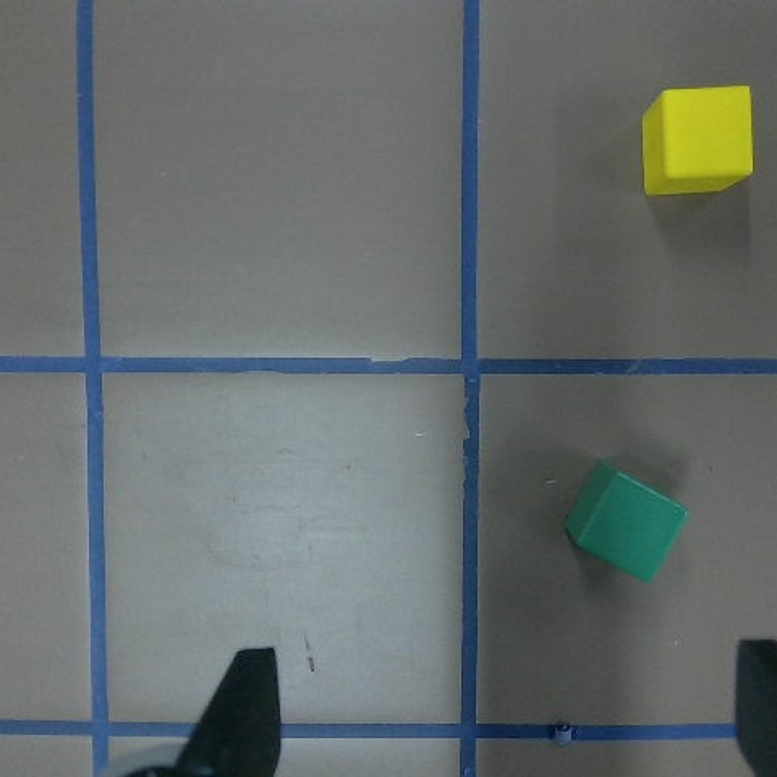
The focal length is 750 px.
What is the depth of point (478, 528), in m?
0.481
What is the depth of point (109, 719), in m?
0.487
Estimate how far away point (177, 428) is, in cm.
47.6
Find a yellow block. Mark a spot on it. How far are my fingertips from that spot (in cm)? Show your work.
Where the fingertips would meet: at (501, 660), depth ≈ 16.0 cm
Yellow block: at (695, 128), depth ≈ 41.9 cm
Ahead = object depth - fingertip depth = 41.9 - 16.0 = 25.9 cm
Right of the fingertips ≈ 12.8 cm
Down from the fingertips ≈ -20.4 cm
Straight-line distance = √(ahead² + right² + down²) = √(25.9² + 12.8² + (-20.4)²) = 35.4 cm
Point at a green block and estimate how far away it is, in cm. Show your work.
Position in the image: (624, 522)
Edge pixels: (580, 497), (669, 546)
Span in the image = √((669 - 580)² + (546 - 497)²) = 102 px
Actual span ≈ 6.0 cm
Depth = focal length · actual span / span in the image = 750 · 6.0 / 102 = 44.1 cm
